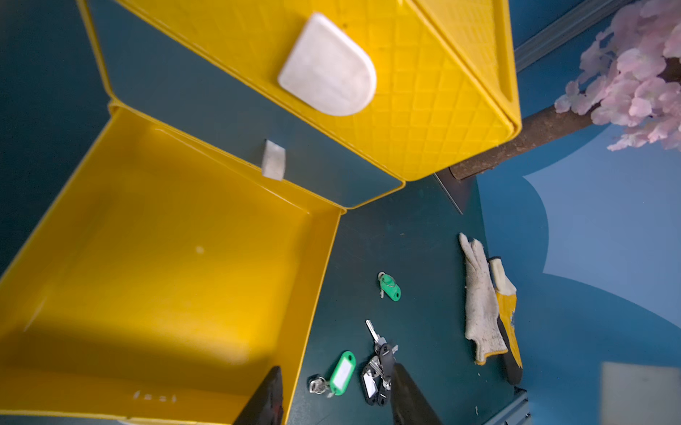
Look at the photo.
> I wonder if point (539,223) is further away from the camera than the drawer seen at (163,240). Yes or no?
Yes
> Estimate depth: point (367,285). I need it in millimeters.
325
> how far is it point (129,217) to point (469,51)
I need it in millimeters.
251
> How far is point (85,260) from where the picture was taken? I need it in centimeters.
17.5
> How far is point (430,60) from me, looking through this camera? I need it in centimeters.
9.8
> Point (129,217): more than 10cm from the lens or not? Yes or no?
Yes
